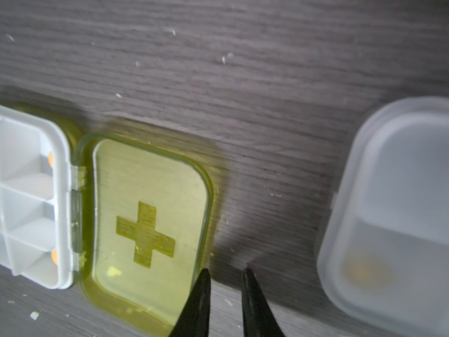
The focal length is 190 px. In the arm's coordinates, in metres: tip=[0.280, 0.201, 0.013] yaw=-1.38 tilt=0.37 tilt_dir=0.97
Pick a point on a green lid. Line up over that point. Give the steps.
Green lid: pixel (148, 216)
Where the gripper would land: (235, 272)
Offset right in the picture ≈ -0.048 m
Offset up in the picture ≈ 0.024 m
Picture right, in the arm's axes = (cos(yaw), sin(yaw)) = (cos(-1.38), sin(-1.38)) = (0.190, -0.982)
Picture up, in the arm's axes = (-sin(yaw), cos(yaw)) = (0.982, 0.190)
Move = offset right × picture right + offset up × picture up = -0.048 × (0.190, -0.982) + 0.024 × (0.982, 0.190) = (0.014, 0.052) m
Goal = tip + move = (0.280, 0.201) + (0.014, 0.052) = (0.294, 0.253) m
Length of the move = √(0.014² + 0.052²) = 0.054 m
Lined up already (within 0.02 m)? 0.054 ≥ 0.02, so no
